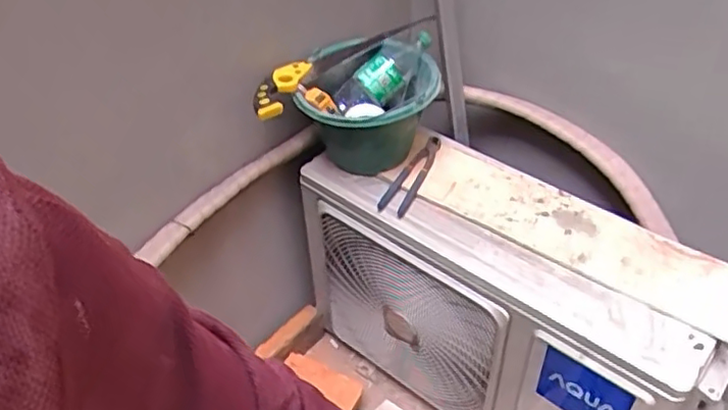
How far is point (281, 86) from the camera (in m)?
1.097
